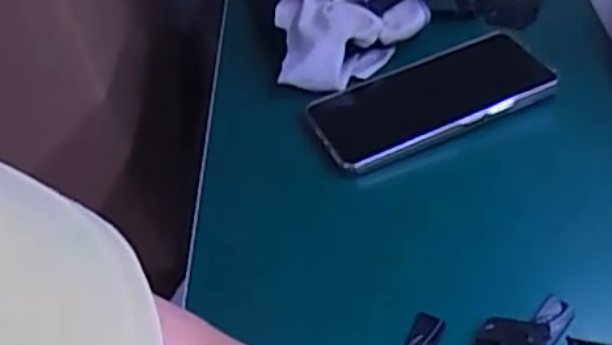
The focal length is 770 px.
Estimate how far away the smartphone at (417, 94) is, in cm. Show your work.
Edge pixels: (322, 145), (539, 59)
Actual span across the line of sight ≈ 16.1 cm
Span in the image = √((539 - 322)² + (145 - 59)²) = 233 px
Depth = focal length × actual span / span in the image = 770 × 16.1 / 233 = 53.2 cm
